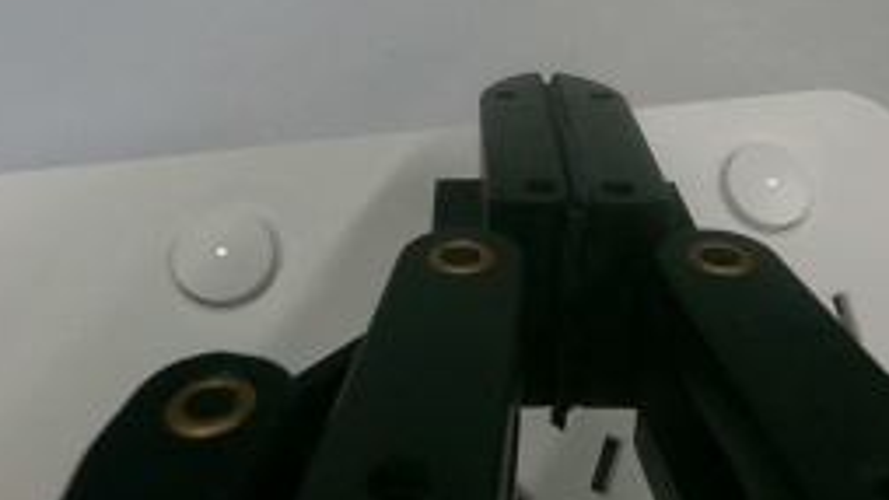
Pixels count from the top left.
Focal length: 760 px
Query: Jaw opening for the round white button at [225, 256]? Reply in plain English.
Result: A gripper closing on the round white button at [225, 256] needs an opening of about 0.014 meters.
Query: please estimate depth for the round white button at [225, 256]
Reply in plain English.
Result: From the viewpoint of this photo, the round white button at [225, 256] is 0.108 meters away.
